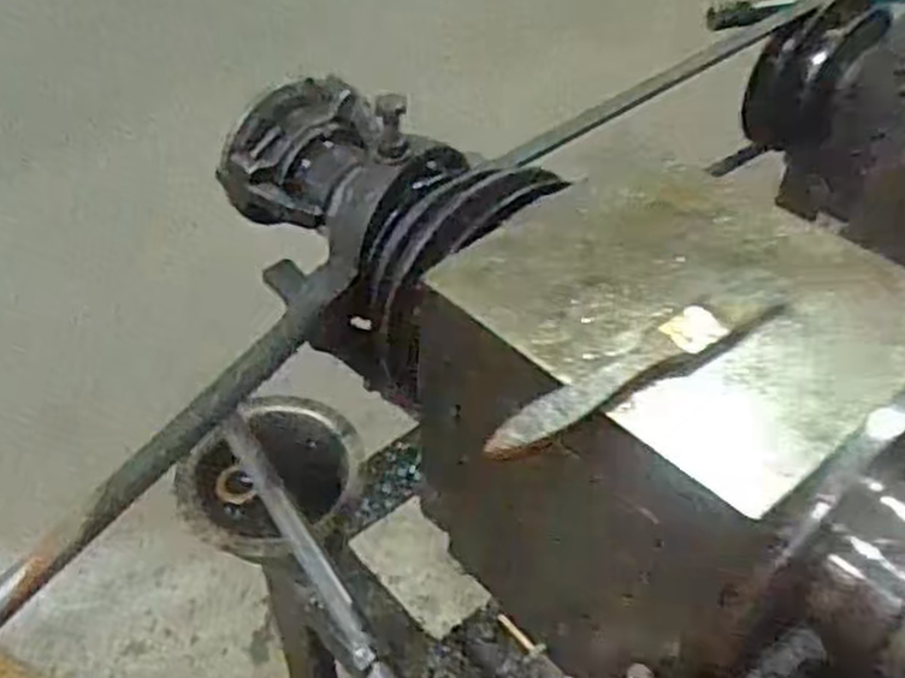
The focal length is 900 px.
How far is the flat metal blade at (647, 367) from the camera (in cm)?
35.5
